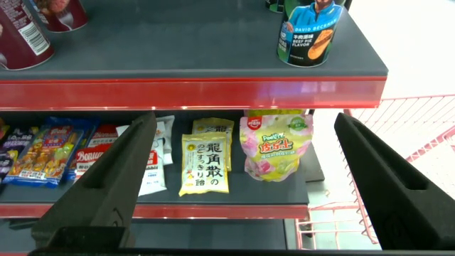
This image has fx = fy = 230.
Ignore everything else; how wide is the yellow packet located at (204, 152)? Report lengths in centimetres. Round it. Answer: around 13 centimetres
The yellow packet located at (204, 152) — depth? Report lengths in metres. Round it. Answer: around 0.73 metres
